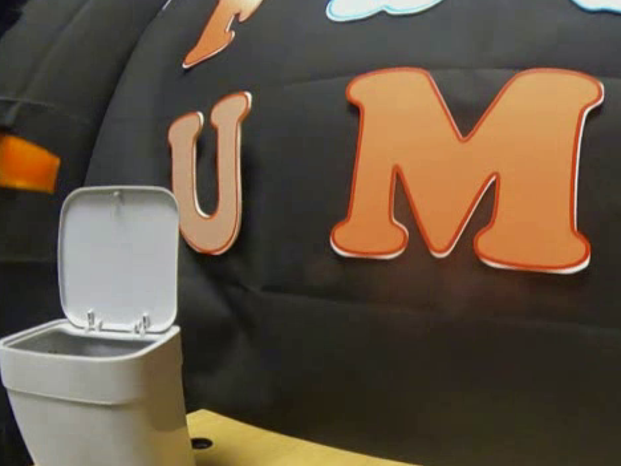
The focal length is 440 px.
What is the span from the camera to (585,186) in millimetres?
433

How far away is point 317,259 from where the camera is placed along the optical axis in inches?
25.50

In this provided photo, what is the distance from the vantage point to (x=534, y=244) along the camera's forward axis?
464mm

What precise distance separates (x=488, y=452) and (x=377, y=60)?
0.707 metres

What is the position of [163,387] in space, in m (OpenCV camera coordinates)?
(-0.187, 0.177, 0.445)

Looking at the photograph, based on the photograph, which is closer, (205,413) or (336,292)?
(336,292)

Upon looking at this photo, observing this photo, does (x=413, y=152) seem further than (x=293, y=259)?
No

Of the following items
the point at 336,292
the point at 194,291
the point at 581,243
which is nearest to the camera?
the point at 581,243

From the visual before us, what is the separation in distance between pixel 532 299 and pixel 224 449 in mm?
611

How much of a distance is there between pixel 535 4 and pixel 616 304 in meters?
0.519

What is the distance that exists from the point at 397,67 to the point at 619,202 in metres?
0.393

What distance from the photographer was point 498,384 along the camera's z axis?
493 millimetres

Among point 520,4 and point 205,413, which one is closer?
point 520,4

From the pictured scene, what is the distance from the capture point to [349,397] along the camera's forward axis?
63.3cm

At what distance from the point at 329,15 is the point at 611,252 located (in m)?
0.671

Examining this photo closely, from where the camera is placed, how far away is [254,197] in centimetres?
73.0

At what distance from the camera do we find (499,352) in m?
0.491

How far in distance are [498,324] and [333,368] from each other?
28.1 cm

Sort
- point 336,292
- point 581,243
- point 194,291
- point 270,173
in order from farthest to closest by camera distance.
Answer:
point 194,291 > point 270,173 > point 336,292 > point 581,243

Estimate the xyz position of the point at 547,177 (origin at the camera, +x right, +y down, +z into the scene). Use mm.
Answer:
(281, -87, 458)

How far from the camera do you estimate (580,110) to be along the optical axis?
1.443 ft

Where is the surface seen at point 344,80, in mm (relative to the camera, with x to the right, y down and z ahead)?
(29, -275, 650)

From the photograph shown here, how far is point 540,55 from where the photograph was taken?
0.481 metres
